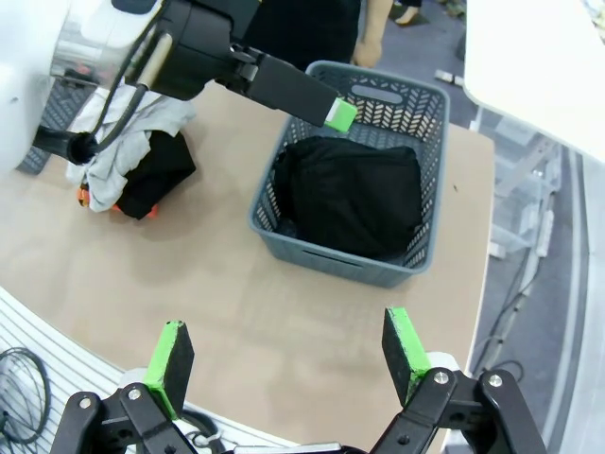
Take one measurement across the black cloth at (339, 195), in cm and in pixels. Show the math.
Physical span ≈ 19.4 cm
Edges: (275, 188), (420, 206)
Span in the image = √((420 - 275)² + (206 - 188)²) = 146 px
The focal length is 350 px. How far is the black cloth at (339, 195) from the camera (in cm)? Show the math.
Depth = focal length · physical span / span in the image = 350 · 19.4 / 146 = 46.5 cm
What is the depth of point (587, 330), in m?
1.149
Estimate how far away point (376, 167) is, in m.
0.421
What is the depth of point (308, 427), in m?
0.424
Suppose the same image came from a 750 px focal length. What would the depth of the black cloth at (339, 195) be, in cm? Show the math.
Depth = focal length · physical span / span in the image = 750 · 19.4 / 146 = 99.7 cm
